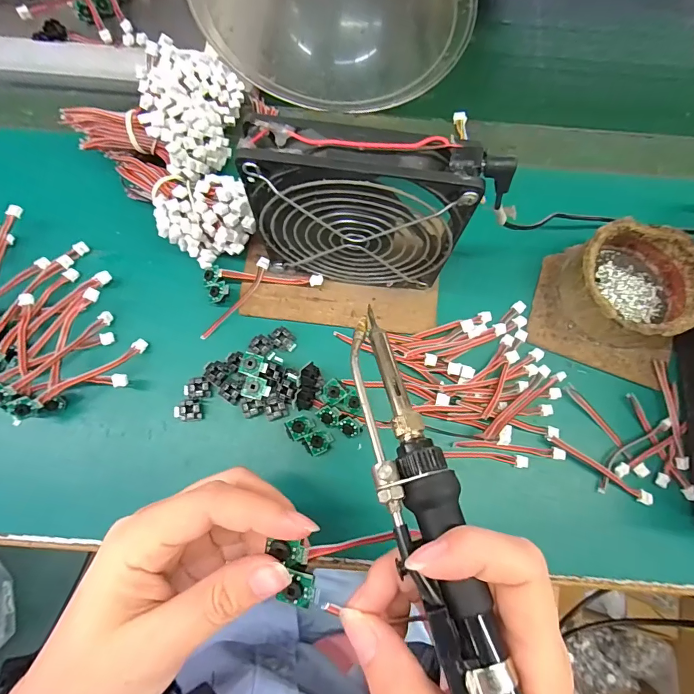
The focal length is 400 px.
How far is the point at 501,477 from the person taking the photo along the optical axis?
27.2 centimetres

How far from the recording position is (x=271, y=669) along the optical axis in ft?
0.85

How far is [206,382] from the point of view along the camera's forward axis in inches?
10.87

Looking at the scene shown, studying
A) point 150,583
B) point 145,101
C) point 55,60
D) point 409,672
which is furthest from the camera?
point 55,60

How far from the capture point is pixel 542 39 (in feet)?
1.22

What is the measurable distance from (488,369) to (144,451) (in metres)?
0.24

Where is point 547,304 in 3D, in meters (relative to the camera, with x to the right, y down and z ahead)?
(0.150, -0.032, 0.301)

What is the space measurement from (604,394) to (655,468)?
56mm

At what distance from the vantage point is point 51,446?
275 mm

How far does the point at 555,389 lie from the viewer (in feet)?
0.93

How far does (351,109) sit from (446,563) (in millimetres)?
344

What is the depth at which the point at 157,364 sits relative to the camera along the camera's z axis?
0.29 meters

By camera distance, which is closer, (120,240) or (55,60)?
(120,240)

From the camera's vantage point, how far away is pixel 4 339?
268 millimetres

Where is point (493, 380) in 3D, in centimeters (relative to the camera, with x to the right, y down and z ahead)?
(10.3, 2.3, 28.2)

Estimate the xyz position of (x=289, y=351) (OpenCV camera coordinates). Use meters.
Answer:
(-0.041, 0.003, 0.287)

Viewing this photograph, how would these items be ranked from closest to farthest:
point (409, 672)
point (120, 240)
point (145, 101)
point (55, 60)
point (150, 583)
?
point (409, 672), point (150, 583), point (145, 101), point (120, 240), point (55, 60)

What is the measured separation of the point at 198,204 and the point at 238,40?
125mm

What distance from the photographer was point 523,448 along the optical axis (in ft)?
0.90

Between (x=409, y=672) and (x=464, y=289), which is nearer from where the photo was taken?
(x=409, y=672)

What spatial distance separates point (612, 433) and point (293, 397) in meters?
0.22

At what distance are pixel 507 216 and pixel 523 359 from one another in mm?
102

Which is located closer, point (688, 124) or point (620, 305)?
point (620, 305)
